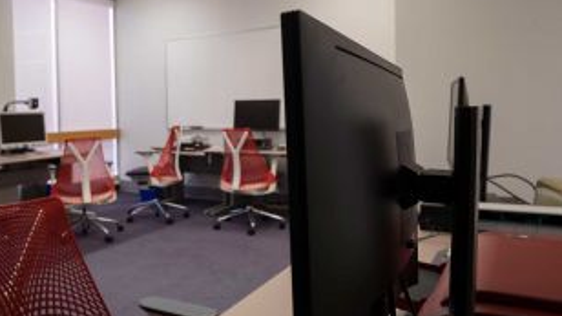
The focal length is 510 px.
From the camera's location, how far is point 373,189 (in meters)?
0.60

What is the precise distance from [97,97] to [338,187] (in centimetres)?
708

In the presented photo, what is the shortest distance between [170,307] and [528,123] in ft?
9.47

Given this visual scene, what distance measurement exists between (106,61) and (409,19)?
16.0 feet

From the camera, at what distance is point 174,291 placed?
3482 mm

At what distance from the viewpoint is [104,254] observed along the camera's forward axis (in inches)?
165

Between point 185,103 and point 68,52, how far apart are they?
69.4 inches

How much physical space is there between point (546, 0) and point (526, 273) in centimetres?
287

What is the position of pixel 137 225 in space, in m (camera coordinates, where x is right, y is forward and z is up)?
(-1.55, 5.29, -0.73)

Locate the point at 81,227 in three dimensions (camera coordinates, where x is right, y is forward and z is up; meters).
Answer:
(-2.07, 4.99, -0.73)

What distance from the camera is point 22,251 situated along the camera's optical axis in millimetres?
1245

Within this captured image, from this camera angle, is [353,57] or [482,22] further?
[482,22]

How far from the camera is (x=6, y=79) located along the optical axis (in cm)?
505

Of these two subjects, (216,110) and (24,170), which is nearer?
(24,170)

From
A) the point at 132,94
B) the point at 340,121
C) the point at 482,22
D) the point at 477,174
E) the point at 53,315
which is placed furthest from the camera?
the point at 132,94

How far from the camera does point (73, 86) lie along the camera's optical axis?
656 centimetres

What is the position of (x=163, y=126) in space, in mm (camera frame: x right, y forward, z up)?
(-1676, 6972, 436)

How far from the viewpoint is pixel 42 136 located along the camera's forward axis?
526 centimetres

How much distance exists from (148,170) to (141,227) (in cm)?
142

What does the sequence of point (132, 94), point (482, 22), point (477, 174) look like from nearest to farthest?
1. point (477, 174)
2. point (482, 22)
3. point (132, 94)

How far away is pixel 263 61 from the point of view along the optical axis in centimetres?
633

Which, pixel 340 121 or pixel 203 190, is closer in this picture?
pixel 340 121

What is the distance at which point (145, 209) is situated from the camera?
6015 millimetres
